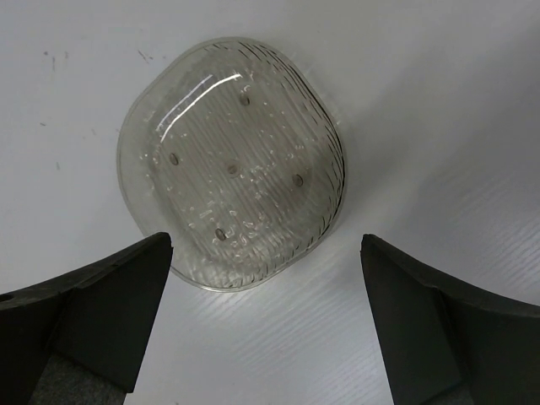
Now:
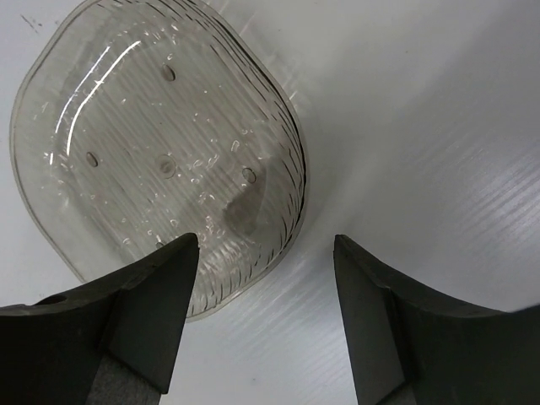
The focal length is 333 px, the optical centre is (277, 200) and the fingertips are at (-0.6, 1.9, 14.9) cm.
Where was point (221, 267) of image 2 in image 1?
[267, 251]
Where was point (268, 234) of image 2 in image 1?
[309, 226]
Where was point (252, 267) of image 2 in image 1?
[294, 250]
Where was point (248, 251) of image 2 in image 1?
[290, 238]
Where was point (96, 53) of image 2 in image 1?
[191, 81]
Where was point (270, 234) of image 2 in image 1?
[310, 226]
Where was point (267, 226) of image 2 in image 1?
[308, 220]
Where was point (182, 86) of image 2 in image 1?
[254, 110]
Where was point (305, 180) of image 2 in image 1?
[343, 184]
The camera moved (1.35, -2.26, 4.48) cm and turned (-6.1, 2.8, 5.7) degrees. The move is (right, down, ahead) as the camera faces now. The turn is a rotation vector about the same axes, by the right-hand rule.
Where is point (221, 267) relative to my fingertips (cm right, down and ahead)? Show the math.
Same point in image 1: (267, 251)
Lens distortion: small
Corrected for the turn = (267, 251) rotated by (6.1, -2.8, -5.7) degrees = (254, 217)
Shift in y = 217 - 267 = -50 px
Pixels from centre = 217 - 200 = 17 px
Depth = (focal length × move down - pixels from centre × move ahead) / shift = (333 × (-2.26) - 17 × 4.48) / (-50) = (-752.58 - 76.16) / (-50) = -828.74 / (-50) = 16.6 cm
Right of the camera = (x - centre x) × depth / focal length = (221 - 277) × 16.6 / 333 = -2.8 cm
Down from the camera = (y - centre y) × depth / focal length = (267 - 200) × 16.6 / 333 = 3.3 cm
Offset = (right, down, depth) - fingertips = (-2.8, 3.3, 16.6) - (-0.6, 1.9, 14.9) = (-2.2, 1.4, 1.7) cm
Between the fingers? no
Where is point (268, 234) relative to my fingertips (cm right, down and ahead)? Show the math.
Same point in image 1: (309, 226)
Lens distortion: small
Corrected for the turn = (309, 226) rotated by (6.1, -2.8, -5.7) degrees = (293, 188)
Shift in y = 188 - 234 = -46 px
Pixels from centre = 188 - 200 = -12 px
Depth = (focal length × move down - pixels from centre × move ahead) / shift = (333 × (-2.26) - (-12) × 4.48) / (-46) = (-752.58 - (-53.76)) / (-46) = -698.82 / (-46) = 15.2 cm
Right of the camera = (x - centre x) × depth / focal length = (268 - 277) × 15.2 / 333 = -0.4 cm
Down from the camera = (y - centre y) × depth / focal length = (234 - 200) × 15.2 / 333 = 1.6 cm
Offset = (right, down, depth) - fingertips = (-0.4, 1.6, 15.2) - (-0.6, 1.9, 14.9) = (0.2, -0.3, 0.3) cm
Between the fingers? yes
